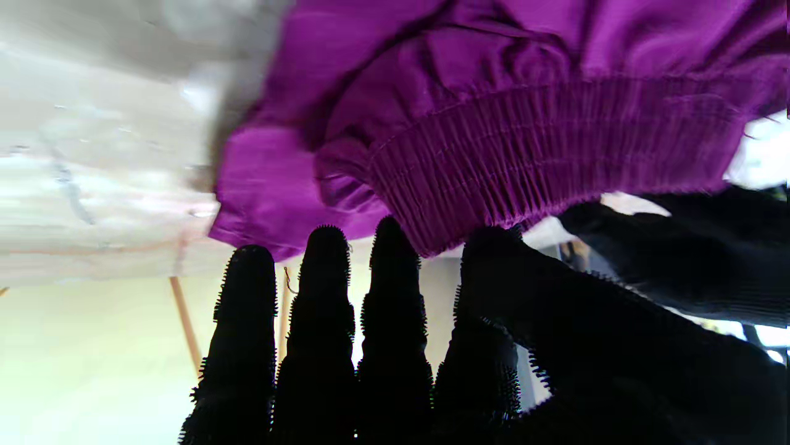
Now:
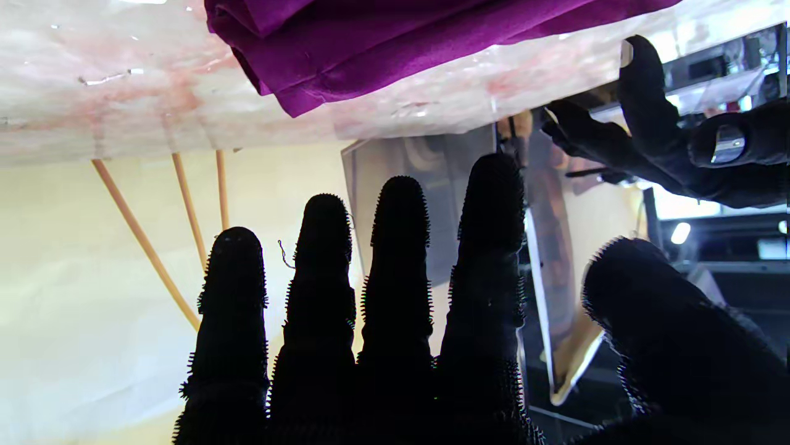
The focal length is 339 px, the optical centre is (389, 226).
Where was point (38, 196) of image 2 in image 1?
[111, 308]
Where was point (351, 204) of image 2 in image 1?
hidden
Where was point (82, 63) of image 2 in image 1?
[200, 197]
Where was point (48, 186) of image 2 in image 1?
[123, 298]
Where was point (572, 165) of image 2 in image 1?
hidden
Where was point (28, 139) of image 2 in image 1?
[121, 258]
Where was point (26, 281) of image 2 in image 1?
[72, 403]
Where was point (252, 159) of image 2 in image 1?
hidden
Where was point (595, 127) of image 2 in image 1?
moved
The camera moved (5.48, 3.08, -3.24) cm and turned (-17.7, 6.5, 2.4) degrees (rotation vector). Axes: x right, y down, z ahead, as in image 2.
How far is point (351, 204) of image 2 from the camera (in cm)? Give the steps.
In image 1: hidden, so can't triangulate
Depth by eye ≈ 73.5 cm
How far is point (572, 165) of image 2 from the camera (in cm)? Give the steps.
In image 1: hidden, so can't triangulate
Depth by eye ≈ 176.4 cm
